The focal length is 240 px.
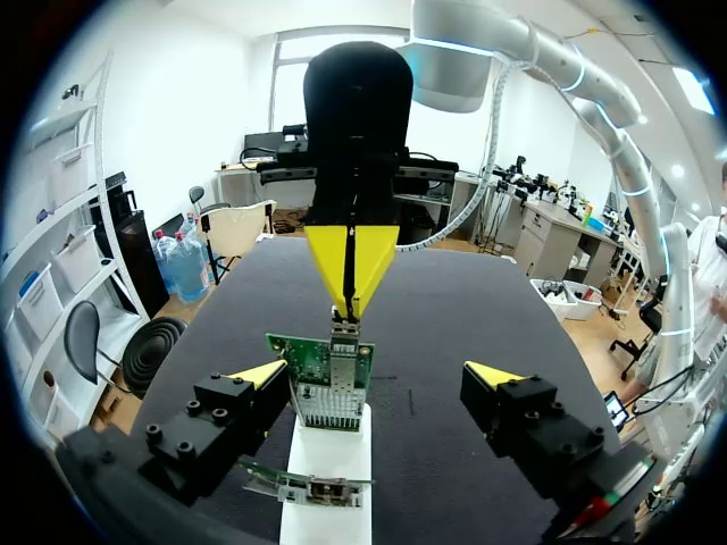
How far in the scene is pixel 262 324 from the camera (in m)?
0.330

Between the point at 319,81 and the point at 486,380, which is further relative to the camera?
the point at 319,81

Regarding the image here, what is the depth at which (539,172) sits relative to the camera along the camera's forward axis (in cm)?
231.5

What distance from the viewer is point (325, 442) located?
196 mm

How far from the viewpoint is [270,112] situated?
233.9cm

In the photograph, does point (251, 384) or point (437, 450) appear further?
point (437, 450)

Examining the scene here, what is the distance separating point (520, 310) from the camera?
410mm

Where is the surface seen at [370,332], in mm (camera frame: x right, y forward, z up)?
(-5, 344, -80)

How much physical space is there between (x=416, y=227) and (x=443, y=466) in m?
2.240

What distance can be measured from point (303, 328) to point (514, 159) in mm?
3111

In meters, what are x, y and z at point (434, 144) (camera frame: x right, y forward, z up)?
(0.698, 2.414, 1.548)

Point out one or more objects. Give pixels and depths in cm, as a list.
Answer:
- small silver module [343,329]: 12.1 cm

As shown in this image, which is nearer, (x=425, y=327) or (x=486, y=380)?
(x=486, y=380)

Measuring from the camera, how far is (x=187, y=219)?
5.111ft

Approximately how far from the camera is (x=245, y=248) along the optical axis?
4.207 ft

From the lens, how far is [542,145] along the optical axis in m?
2.136

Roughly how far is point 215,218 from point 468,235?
2617 mm

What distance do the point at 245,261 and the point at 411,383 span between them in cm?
41.6
